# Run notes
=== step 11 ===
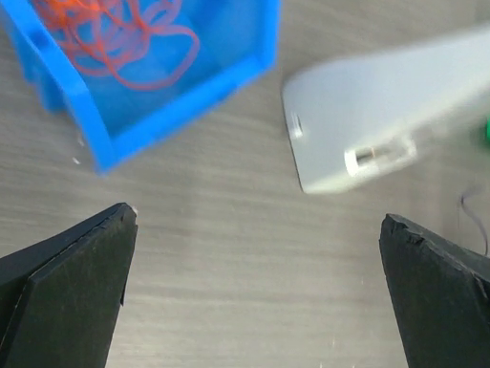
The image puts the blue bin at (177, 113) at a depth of 28.3 cm.
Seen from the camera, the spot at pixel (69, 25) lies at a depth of 31.0 cm.
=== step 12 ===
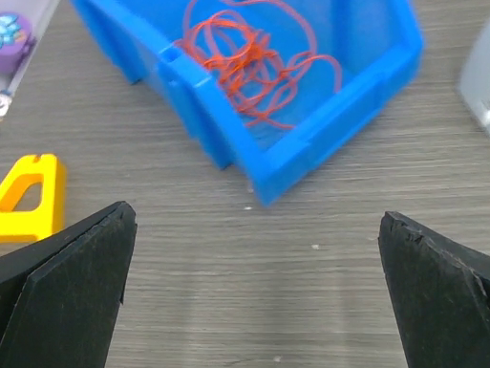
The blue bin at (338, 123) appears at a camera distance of 26.3 cm.
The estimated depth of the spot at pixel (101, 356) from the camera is 12.2 cm.
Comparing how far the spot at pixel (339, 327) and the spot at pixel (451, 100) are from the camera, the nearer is the spot at pixel (339, 327).
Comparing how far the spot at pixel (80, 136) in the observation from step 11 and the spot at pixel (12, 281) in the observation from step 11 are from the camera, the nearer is the spot at pixel (12, 281) in the observation from step 11.
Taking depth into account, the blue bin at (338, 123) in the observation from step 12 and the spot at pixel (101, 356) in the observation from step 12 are 19.5 cm apart.
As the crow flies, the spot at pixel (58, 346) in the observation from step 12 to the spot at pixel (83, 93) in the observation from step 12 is 33.5 cm.
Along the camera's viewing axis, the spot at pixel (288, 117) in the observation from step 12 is 32.4 cm out.
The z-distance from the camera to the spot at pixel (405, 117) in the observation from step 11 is 26.5 cm.
